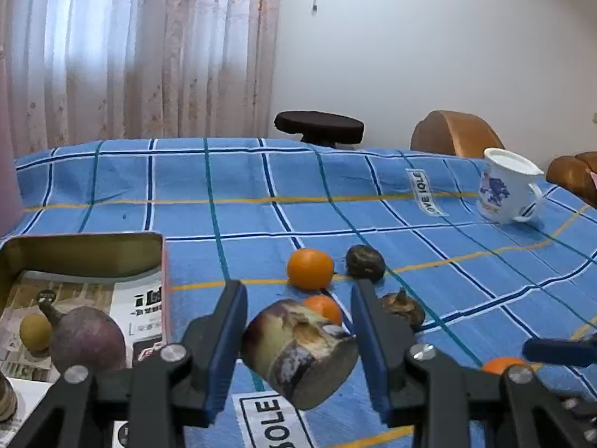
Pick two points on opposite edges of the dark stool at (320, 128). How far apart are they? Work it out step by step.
Actual span ≈ 59.2 cm
Endpoints: (274, 121), (362, 135)
Span in the image = √((362 - 274)² + (135 - 121)²) = 89 px
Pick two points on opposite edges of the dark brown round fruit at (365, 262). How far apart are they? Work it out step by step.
Actual span ≈ 3.9 cm
Endpoints: (345, 258), (386, 267)
Span in the image = √((386 - 345)² + (267 - 258)²) = 42 px
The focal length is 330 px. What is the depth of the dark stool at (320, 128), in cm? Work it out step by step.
Distance = focal length · actual span / span in the image = 330 · 59.2 / 89 = 219.5 cm
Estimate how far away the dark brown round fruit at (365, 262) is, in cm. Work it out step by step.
Distance = focal length · actual span / span in the image = 330 · 3.9 / 42 = 30.6 cm
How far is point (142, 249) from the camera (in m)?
0.25
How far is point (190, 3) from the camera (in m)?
1.37
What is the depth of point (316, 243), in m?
0.35
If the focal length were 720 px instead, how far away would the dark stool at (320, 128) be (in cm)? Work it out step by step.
Distance = focal length · actual span / span in the image = 720 · 59.2 / 89 = 478.9 cm
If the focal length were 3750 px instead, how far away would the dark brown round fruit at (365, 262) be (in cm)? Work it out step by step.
Distance = focal length · actual span / span in the image = 3750 · 3.9 / 42 = 348.2 cm
